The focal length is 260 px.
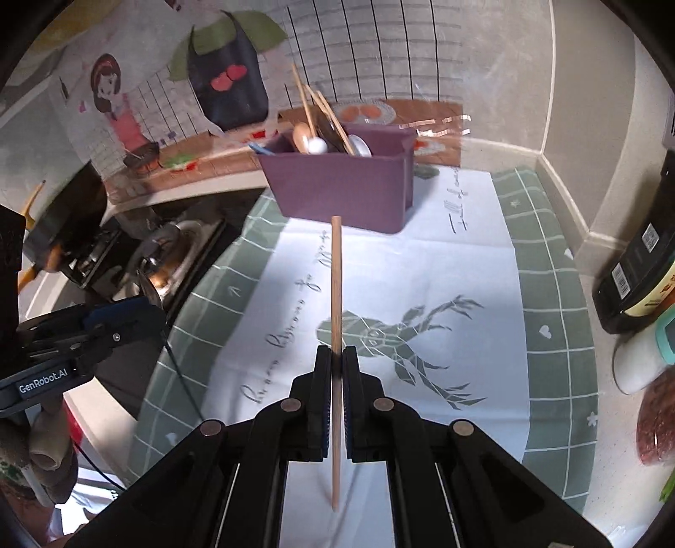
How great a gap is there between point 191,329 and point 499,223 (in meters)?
0.40

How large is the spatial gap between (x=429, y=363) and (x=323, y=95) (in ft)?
1.34

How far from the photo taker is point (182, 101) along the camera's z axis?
366 millimetres

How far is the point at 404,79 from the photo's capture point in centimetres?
28.1

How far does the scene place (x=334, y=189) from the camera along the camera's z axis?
281 mm

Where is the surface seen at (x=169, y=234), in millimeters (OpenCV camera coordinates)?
(-273, -85, 356)

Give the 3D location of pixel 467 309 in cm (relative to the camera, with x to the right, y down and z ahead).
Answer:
(12.8, 2.2, 23.0)

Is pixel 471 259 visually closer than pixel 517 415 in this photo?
No

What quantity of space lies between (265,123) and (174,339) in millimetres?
397

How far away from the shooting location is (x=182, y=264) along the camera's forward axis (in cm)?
34.5

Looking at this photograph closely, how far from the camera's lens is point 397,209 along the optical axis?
275mm

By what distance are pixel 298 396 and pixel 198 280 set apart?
0.979ft

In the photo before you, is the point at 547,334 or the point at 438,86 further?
the point at 438,86

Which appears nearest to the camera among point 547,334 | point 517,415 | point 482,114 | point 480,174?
point 517,415

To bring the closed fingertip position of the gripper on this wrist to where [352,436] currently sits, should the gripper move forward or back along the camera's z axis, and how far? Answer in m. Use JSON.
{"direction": "back", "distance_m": 0.063}

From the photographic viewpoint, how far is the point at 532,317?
0.20 meters

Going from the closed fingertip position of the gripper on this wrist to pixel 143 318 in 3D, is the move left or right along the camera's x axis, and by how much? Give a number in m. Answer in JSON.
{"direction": "left", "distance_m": 0.122}

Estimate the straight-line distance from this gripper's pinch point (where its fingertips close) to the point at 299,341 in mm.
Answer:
122

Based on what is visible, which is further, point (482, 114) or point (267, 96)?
point (267, 96)

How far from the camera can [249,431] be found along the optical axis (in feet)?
0.21

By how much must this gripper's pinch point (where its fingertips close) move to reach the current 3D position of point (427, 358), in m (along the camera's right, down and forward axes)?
(0.079, 0.027, 0.082)

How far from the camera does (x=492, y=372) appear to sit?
0.19 metres

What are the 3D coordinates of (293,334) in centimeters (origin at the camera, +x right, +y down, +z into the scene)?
(-4.2, 4.8, 25.1)

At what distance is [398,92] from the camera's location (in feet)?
0.99

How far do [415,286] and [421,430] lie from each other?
20.7 cm

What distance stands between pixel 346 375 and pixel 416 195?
31.2 centimetres

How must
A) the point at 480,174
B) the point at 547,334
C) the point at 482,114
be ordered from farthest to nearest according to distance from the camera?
the point at 480,174
the point at 482,114
the point at 547,334
